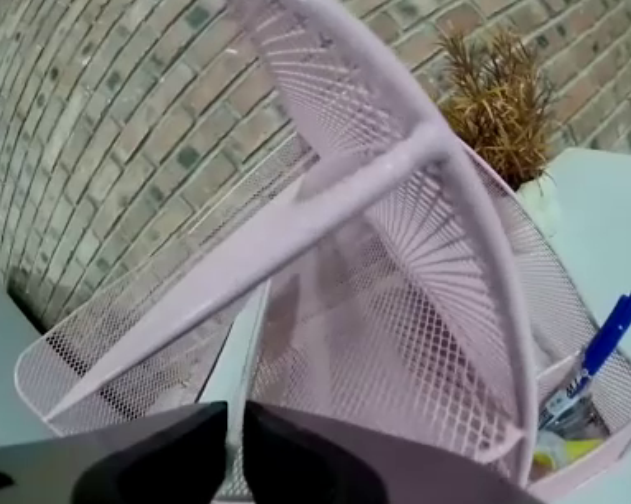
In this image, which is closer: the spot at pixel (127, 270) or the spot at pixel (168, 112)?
Of the spot at pixel (127, 270) and the spot at pixel (168, 112), the shallower in depth is the spot at pixel (168, 112).
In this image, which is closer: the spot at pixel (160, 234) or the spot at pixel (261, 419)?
Of the spot at pixel (160, 234) and the spot at pixel (261, 419), the shallower in depth is the spot at pixel (261, 419).
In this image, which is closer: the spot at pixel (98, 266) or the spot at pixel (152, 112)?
Of the spot at pixel (98, 266) and the spot at pixel (152, 112), the shallower in depth is the spot at pixel (152, 112).
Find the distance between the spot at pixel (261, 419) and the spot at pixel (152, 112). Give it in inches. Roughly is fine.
The Euclidean distance from the spot at pixel (261, 419) to the spot at pixel (152, 112) measures 20 in.
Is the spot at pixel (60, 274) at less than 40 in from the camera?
Yes.
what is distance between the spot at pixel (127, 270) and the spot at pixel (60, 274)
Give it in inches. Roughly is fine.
The estimated distance from the spot at pixel (60, 274) to the spot at pixel (127, 270) is 11 in.
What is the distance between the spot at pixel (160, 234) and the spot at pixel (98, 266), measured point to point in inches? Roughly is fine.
The segment joining the spot at pixel (160, 234) and the spot at pixel (98, 266) has a length of 9 in.
